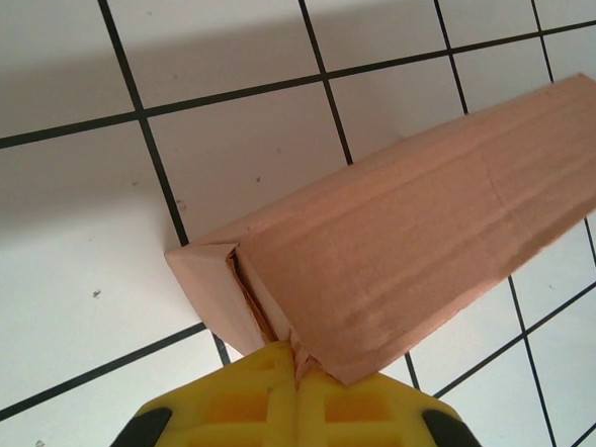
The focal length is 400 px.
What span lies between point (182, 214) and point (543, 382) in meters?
0.279

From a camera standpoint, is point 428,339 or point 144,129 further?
point 428,339

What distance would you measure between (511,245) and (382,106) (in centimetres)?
14.3

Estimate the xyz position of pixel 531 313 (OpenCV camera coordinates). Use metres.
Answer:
(0.166, 0.064, 0.287)

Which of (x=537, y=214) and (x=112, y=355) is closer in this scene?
(x=537, y=214)

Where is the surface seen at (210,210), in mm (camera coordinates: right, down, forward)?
(-41, -6, 189)

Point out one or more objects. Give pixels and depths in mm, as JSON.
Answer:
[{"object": "paper box", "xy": [421, 250], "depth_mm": 108}]

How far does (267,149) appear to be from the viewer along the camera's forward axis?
0.203 m

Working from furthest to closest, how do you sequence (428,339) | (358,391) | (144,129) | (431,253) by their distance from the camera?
1. (428,339)
2. (144,129)
3. (431,253)
4. (358,391)

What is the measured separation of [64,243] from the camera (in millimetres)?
161

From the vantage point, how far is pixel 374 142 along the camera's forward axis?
232mm

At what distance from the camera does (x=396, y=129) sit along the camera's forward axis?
0.239 meters

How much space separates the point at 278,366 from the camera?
79mm

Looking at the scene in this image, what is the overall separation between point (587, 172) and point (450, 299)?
0.072m

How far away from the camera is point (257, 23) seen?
20.2cm

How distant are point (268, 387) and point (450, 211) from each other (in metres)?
0.075

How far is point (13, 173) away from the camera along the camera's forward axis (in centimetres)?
15.4

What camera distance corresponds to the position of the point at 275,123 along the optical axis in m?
0.205
